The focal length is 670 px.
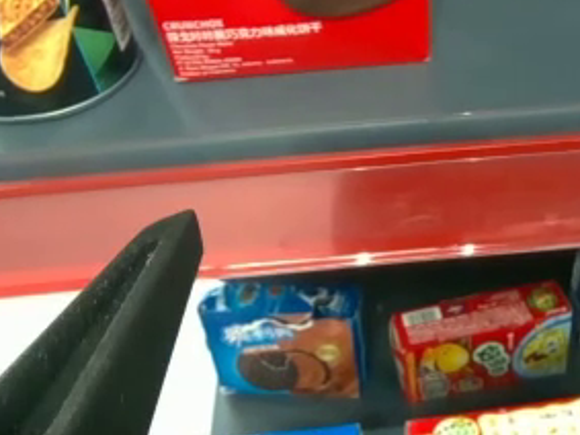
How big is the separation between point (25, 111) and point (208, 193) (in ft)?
0.25

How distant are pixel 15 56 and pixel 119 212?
6.2cm

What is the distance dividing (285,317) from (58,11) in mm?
337

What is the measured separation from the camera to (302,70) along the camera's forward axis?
9.99 inches

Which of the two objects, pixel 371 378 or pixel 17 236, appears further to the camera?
pixel 371 378

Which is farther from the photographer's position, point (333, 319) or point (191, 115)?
point (333, 319)

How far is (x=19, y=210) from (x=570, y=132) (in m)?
0.18

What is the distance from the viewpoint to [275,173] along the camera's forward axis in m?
0.22

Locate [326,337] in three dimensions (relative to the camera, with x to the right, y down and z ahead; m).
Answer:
(0.031, 0.097, 0.539)

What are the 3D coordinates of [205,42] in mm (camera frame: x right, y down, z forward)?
(-28, -61, 248)

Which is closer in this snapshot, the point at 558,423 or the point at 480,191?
the point at 480,191

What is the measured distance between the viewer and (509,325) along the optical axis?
19.76 inches

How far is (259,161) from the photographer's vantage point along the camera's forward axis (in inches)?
9.08

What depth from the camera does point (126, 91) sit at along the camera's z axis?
0.859 feet

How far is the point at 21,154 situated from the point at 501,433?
347 millimetres

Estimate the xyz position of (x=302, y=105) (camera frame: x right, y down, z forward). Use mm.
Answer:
(5, -38, 240)

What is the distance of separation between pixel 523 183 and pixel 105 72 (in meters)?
0.15

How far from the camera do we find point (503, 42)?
0.25 m

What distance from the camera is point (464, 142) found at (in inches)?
8.41

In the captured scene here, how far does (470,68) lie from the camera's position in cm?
24.0

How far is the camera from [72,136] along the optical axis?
0.806ft
